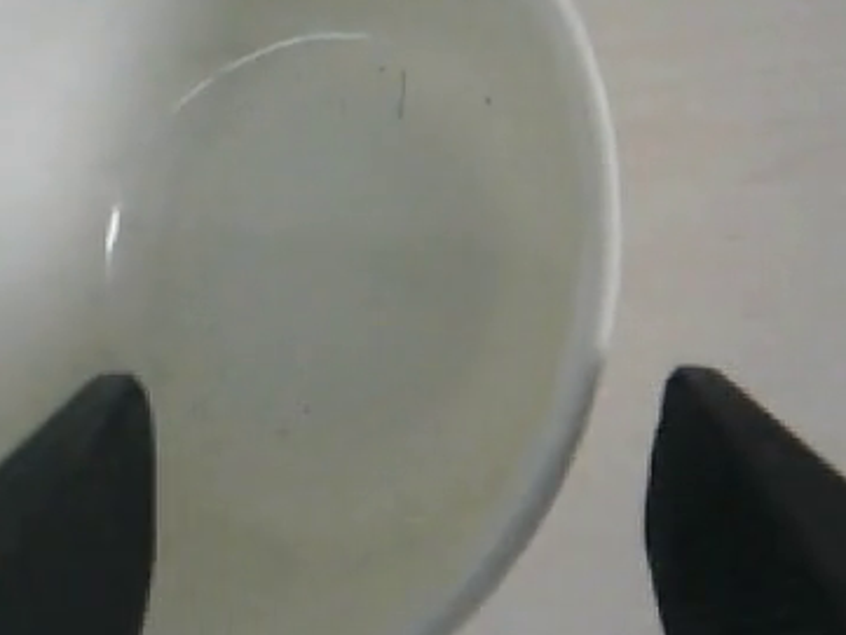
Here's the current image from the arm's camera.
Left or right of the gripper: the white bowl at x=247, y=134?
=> Looks like left.
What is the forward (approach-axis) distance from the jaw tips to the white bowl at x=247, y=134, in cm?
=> That'd be 10.3 cm.
